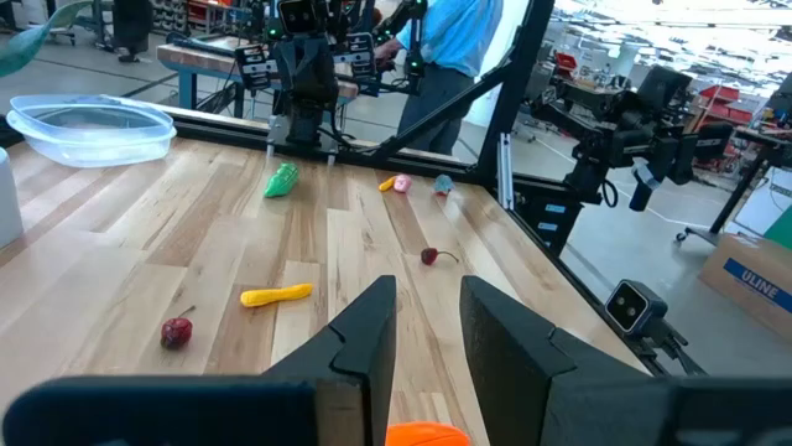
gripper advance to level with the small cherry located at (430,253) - 0.354 m
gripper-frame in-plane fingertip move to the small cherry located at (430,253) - 0.026 m right, 0.142 m down
